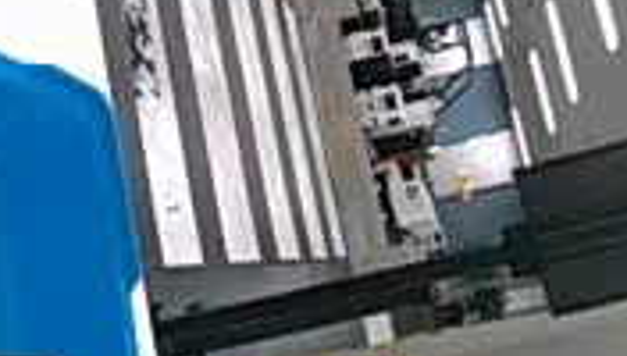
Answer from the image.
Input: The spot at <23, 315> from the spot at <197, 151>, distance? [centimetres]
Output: Around 292.2 cm, point to point.
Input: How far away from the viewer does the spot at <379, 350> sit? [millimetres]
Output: The depth is 2737 mm.
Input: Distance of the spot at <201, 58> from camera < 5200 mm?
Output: yes
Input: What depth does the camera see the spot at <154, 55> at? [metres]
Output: Looks like 3.108 m.
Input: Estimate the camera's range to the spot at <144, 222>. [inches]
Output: I'd say 104.6 in.
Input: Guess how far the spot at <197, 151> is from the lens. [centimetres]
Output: Roughly 335.7 cm.
